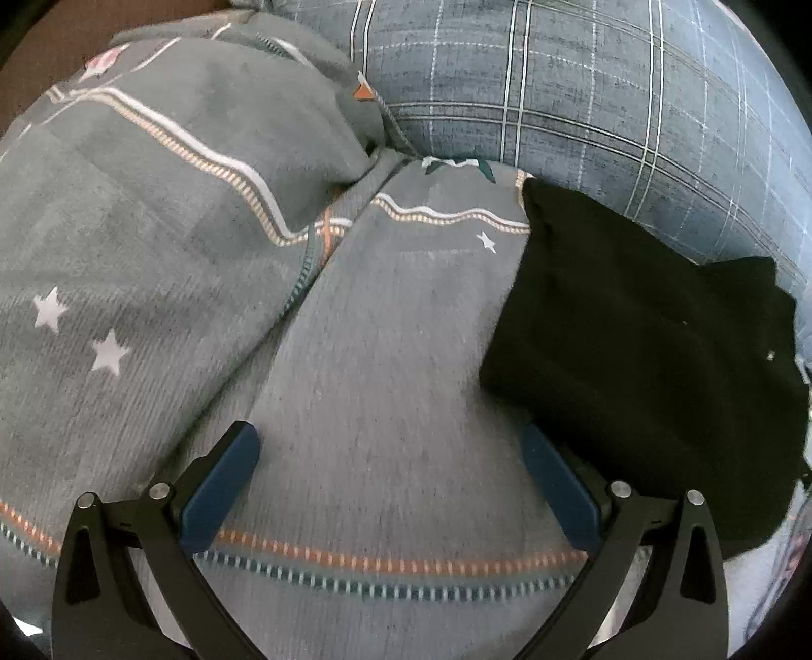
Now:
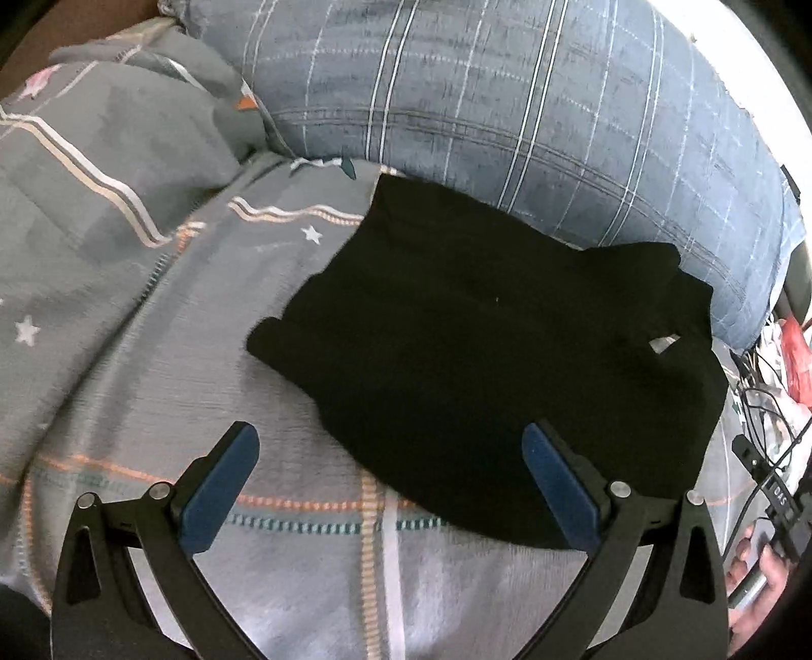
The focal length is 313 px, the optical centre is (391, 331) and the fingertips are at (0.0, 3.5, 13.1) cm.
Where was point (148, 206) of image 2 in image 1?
[276, 194]
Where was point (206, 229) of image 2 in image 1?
[353, 228]
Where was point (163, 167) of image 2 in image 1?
[288, 151]
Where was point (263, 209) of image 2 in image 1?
[413, 209]
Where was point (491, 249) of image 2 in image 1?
[650, 267]
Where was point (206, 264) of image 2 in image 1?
[370, 270]
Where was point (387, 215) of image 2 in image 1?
[547, 224]
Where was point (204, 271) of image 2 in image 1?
[366, 280]
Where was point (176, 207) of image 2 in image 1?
[306, 199]
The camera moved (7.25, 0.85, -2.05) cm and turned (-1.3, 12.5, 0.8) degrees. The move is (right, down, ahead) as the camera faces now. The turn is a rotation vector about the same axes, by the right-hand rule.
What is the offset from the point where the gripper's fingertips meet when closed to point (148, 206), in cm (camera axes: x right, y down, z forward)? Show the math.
Match in image 1: (276, 194)
Lens distortion: too large to triangulate
Depth ≈ 15.8 cm
Right of the camera ≈ -17.2 cm
Down from the camera ≈ -8.8 cm
Offset = (right, down, depth) − fingertips = (-17.2, -8.8, 15.8) − (0.0, 3.5, 13.1) = (-17.2, -12.3, 2.7) cm
Between the fingers? no
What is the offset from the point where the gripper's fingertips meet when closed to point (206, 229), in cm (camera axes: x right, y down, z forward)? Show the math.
Match in image 1: (353, 228)
Lens distortion: too large to triangulate
Depth ≈ 18.7 cm
Right of the camera ≈ -13.2 cm
Down from the camera ≈ -7.3 cm
Offset = (right, down, depth) − fingertips = (-13.2, -7.3, 18.7) − (0.0, 3.5, 13.1) = (-13.2, -10.8, 5.6) cm
Between the fingers? no
